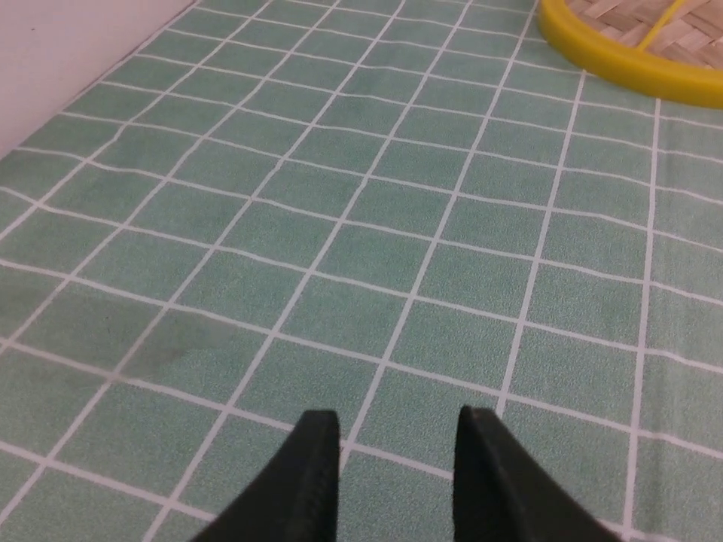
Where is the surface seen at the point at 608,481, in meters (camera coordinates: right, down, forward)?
(0.083, 0.071, 0.227)

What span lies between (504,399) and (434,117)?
20.7 centimetres

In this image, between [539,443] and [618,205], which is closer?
[539,443]

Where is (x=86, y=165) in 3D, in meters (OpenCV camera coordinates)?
(-0.143, -0.055, 0.360)

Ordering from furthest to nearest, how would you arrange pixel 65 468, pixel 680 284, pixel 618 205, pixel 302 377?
pixel 618 205
pixel 680 284
pixel 302 377
pixel 65 468

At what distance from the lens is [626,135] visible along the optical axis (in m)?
0.395

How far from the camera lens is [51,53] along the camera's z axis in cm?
42.1

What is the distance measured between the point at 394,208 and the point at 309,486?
0.259 meters

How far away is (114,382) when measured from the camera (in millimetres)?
255

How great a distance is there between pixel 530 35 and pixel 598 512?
1.225 feet

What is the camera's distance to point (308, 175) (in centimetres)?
35.7

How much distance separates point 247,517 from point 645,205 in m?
0.314

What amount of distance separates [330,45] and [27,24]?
187mm

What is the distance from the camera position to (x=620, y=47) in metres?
0.437

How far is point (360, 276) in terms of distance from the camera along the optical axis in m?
0.300

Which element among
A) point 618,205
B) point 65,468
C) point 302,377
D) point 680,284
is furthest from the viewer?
point 618,205

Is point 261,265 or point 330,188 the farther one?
point 330,188

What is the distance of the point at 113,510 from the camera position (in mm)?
218

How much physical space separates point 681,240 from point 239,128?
9.52 inches

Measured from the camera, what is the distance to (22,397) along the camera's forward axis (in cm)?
25.0

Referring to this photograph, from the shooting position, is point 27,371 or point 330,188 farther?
point 330,188

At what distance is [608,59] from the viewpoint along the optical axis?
0.438m

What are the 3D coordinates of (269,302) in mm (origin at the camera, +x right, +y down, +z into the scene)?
(-39, 14, 287)
